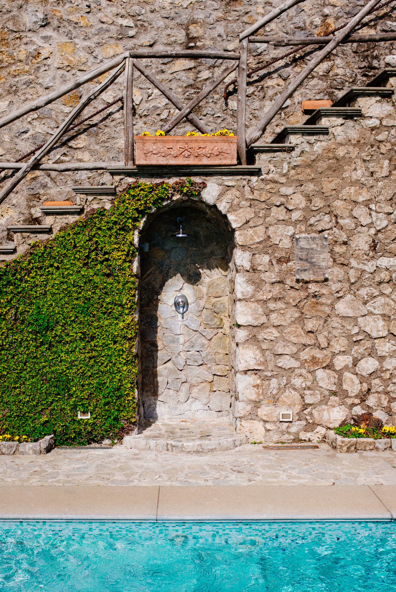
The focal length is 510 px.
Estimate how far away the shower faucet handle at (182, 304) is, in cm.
741.0
